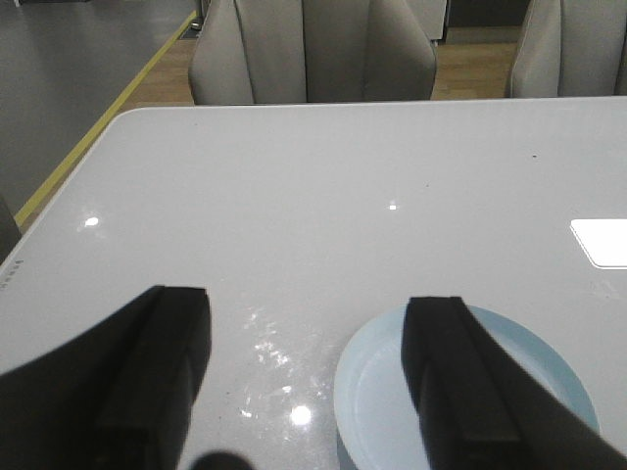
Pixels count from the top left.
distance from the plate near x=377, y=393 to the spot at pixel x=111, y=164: 501 millimeters
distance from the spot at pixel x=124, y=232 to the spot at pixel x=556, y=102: 675 millimeters
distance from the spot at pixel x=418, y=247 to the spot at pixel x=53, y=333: 368 millimeters
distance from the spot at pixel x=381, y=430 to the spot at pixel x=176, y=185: 409 millimeters
